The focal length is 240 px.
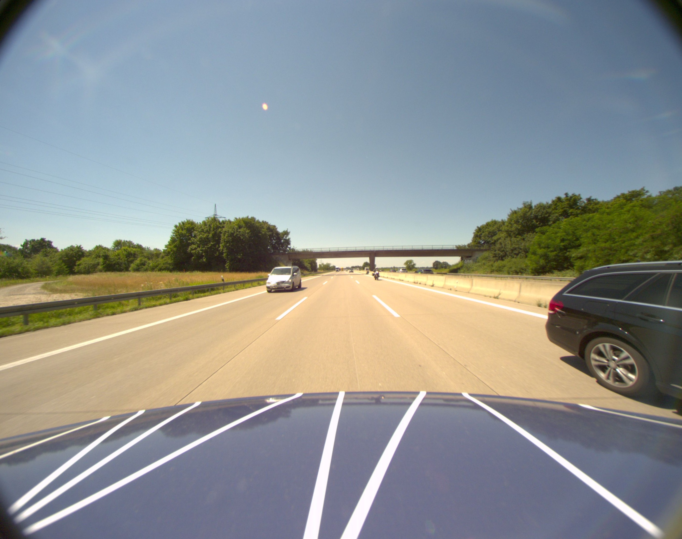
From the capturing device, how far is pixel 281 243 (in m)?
78.6

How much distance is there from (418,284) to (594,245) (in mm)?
21704

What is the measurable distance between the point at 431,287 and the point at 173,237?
7489 cm

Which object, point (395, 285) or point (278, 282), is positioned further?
point (395, 285)

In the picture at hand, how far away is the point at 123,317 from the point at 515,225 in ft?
200

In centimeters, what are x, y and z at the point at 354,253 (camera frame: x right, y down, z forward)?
(338, -512, 6738)

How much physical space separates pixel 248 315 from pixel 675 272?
3582 cm

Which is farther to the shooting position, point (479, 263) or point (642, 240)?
point (479, 263)

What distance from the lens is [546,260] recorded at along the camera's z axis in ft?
119

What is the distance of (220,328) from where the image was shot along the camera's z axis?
711 centimetres

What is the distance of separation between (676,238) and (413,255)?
4366 cm

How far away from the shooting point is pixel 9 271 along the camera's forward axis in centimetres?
4532

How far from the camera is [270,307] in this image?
10890 millimetres

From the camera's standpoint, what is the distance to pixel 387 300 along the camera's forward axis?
38.4 ft

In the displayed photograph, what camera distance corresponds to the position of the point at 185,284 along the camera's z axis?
21164 mm

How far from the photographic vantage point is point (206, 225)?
67473 millimetres

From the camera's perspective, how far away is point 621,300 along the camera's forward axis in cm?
378

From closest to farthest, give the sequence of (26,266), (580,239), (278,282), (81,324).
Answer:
1. (81,324)
2. (278,282)
3. (580,239)
4. (26,266)

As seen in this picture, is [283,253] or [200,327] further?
[283,253]

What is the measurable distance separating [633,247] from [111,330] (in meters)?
39.7

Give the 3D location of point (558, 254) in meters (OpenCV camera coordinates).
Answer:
(31.60, -2.52, 35.00)

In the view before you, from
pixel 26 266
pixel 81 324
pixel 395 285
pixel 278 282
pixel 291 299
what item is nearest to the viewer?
pixel 81 324

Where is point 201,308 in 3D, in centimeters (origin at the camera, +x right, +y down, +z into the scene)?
(-673, 171, 1142)
